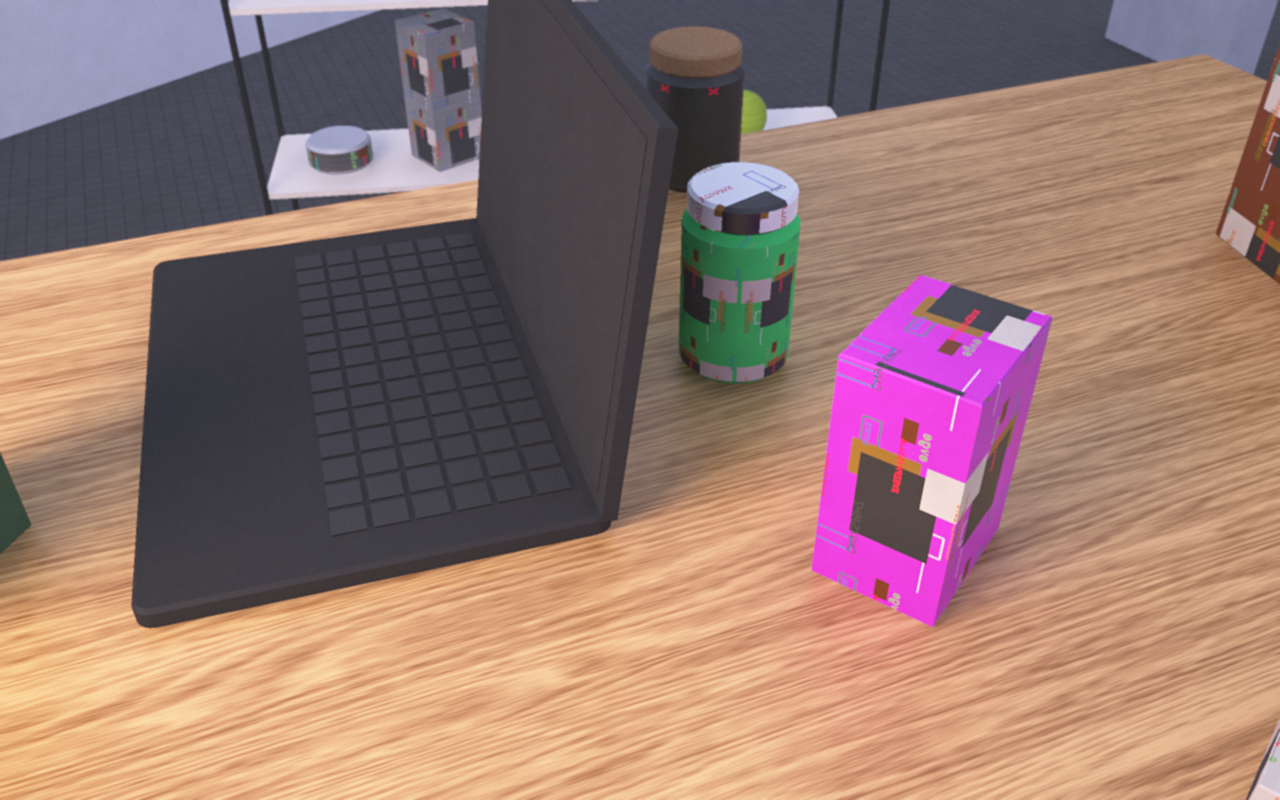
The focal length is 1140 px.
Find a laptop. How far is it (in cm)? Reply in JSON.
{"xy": [415, 357], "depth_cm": 62.7}
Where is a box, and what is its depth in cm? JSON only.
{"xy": [925, 443], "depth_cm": 43.9}
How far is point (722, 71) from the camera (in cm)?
76.3
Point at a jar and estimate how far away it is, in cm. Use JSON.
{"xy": [698, 96], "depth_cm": 76.5}
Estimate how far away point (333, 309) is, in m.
0.667
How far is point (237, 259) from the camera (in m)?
0.714
